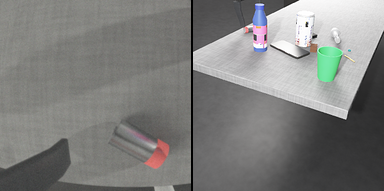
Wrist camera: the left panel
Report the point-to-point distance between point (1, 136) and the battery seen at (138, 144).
Approx. 6.7 inches
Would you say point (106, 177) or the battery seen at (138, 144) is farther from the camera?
Point (106, 177)
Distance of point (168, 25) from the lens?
Approx. 5.3 inches
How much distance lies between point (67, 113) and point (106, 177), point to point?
Approx. 3.2 inches
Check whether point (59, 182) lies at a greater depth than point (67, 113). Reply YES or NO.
YES
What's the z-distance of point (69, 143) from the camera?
Approx. 6.5 inches
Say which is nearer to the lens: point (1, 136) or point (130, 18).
Point (130, 18)
